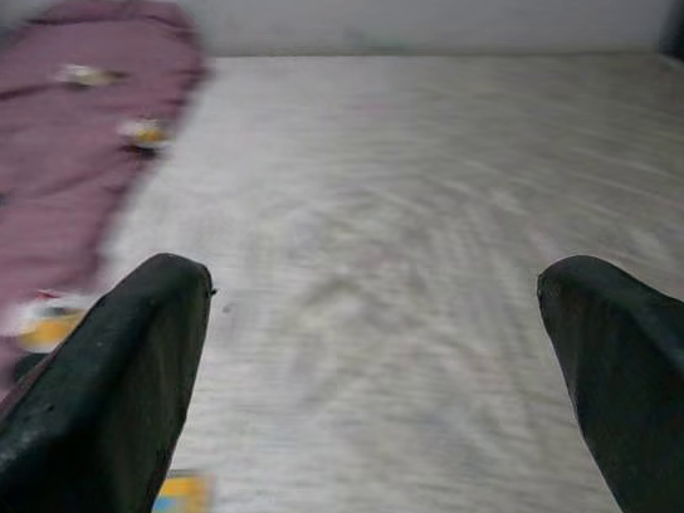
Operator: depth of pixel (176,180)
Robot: 82.3 cm
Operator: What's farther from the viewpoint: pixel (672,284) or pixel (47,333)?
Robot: pixel (672,284)
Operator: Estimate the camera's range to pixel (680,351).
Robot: 6.8 cm
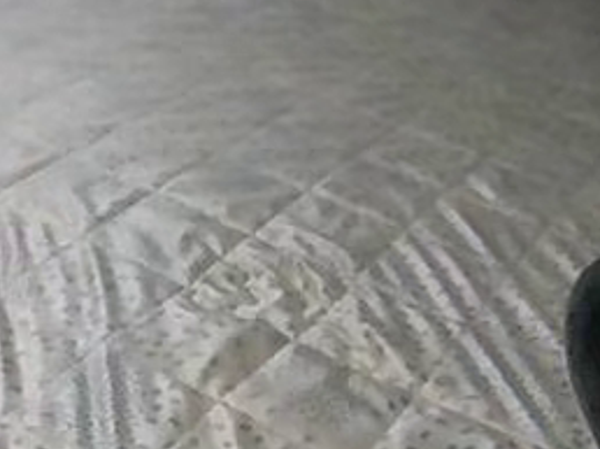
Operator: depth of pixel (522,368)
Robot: 68.6 cm
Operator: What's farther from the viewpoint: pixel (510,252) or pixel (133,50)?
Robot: pixel (133,50)
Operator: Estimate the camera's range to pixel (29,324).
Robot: 63.3 cm
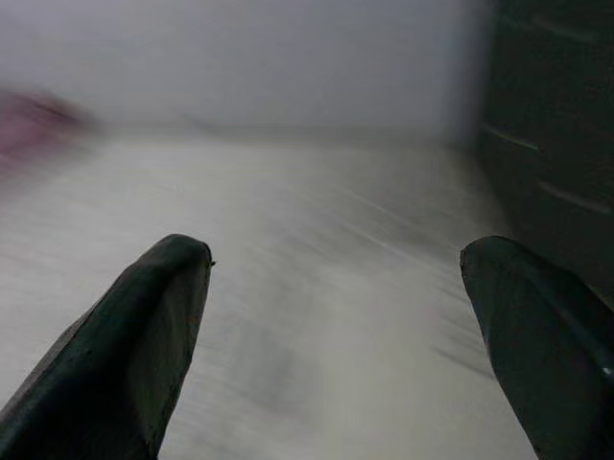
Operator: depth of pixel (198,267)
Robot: 9.4 cm
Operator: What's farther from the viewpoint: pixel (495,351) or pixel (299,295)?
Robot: pixel (299,295)
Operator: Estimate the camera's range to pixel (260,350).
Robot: 53.6 cm
